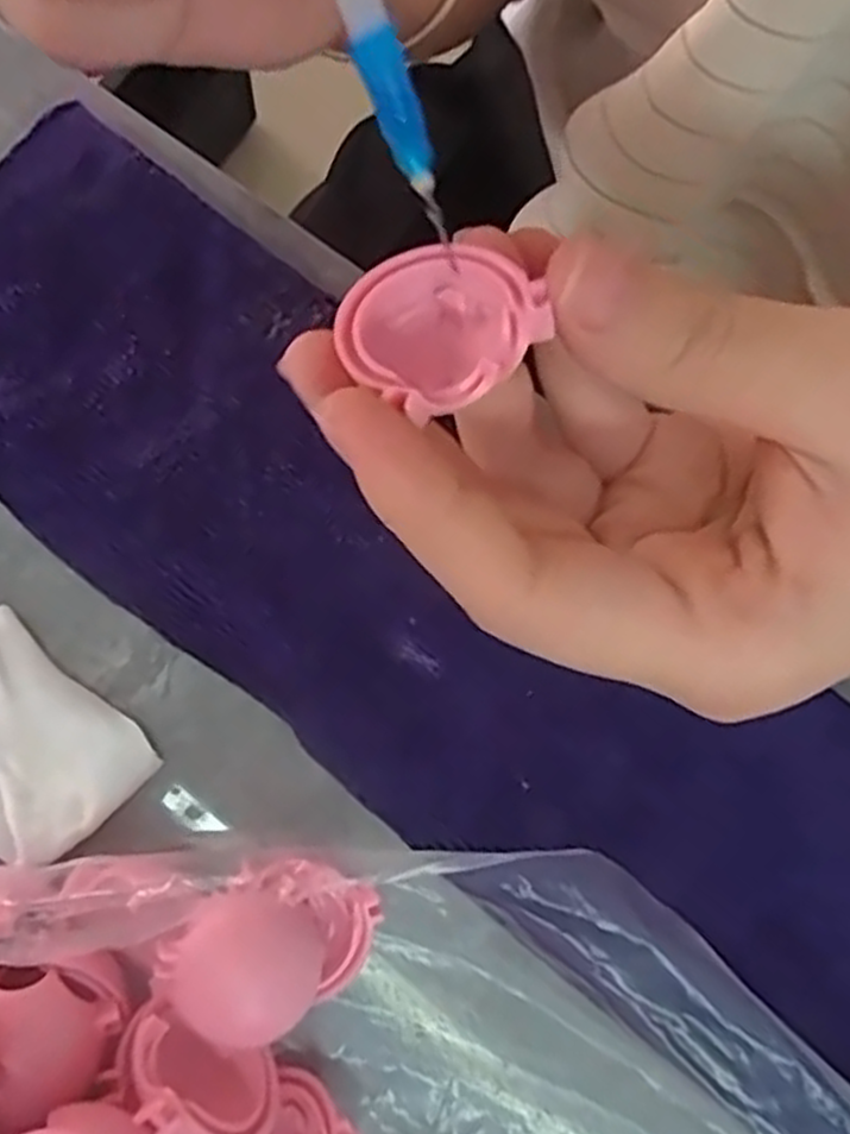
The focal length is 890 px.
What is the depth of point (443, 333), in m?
0.133
